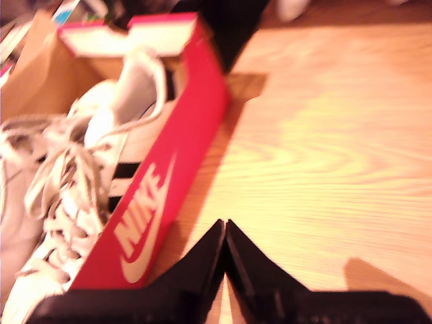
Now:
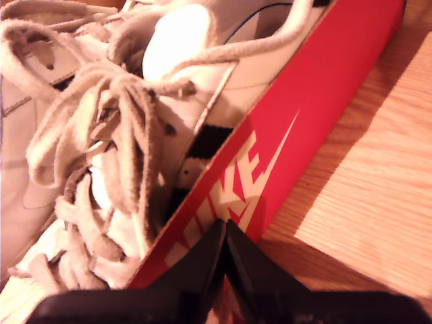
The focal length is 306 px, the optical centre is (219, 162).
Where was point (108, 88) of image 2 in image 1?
[69, 153]
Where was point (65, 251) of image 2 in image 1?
[53, 250]
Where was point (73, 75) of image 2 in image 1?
[46, 153]
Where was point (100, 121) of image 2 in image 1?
[66, 172]
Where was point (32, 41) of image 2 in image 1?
[19, 140]
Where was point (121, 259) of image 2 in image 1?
[86, 236]
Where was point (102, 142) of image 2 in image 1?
[68, 183]
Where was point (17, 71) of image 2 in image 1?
[14, 157]
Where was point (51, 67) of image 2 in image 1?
[32, 152]
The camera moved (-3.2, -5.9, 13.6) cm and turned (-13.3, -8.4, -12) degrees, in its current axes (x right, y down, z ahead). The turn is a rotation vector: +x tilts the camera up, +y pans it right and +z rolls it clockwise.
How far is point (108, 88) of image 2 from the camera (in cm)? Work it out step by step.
Same point in image 1: (69, 153)
Lens distortion: small
Corrected for the turn = (69, 153) rotated by (13.3, 8.4, 12) degrees = (128, 57)
Shift in y = 57 - 88 = -31 px
Pixels from centre = 57 - 162 = -105 px
Depth = (focal length * move down - pixels from centre * move ahead) / shift = (306 * (-5.9) - (-105) * 13.6) / (-31) = (-1805.4 - (-1428)) / (-31) = -377.4 / (-31) = 12.2 cm
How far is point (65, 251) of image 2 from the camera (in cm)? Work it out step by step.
Same point in image 1: (53, 250)
Lens distortion: small
Corrected for the turn = (53, 250) rotated by (13.3, 8.4, 12) degrees = (104, 145)
Shift in y = 145 - 251 = -106 px
Pixels from centre = 145 - 162 = -17 px
Depth = (focal length * move down - pixels from centre * move ahead) / shift = (306 * (-5.9) - (-17) * 13.6) / (-106) = (-1805.4 - (-231.2)) / (-106) = -1574.2 / (-106) = 14.9 cm
